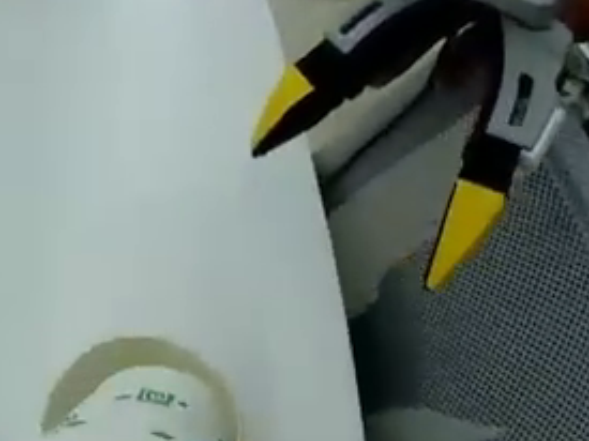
**How far off is the point at (110, 332) from whoever took this picture? (in inches) Tell me briefly.**
The distance between the lens and the point at (110, 332) is 10.0 inches.

**How far from the camera would you say the point at (532, 242) is? (in inches) Tell me briefly.**
The camera is separated from the point at (532, 242) by 9.8 inches.

**For the log: distance between the point at (547, 187) and the point at (273, 298)? (in inches) Tell me briefly.**
The distance from the point at (547, 187) to the point at (273, 298) is 7.4 inches.

**From where this photo was taken, how far away is the point at (547, 187)? (in inches) Tell me briefly.**
Looking through the camera, the point at (547, 187) is about 9.3 inches away.

**So how far is the point at (326, 339) from the point at (532, 242)? (in inches) Tell me briefly.**
The 3D distance between the point at (326, 339) and the point at (532, 242) comes to 5.8 inches.

**Depth to the point at (273, 298), please. (in inches) Tell me briefly.**
Seen from the camera, the point at (273, 298) lies at a depth of 11.6 inches.

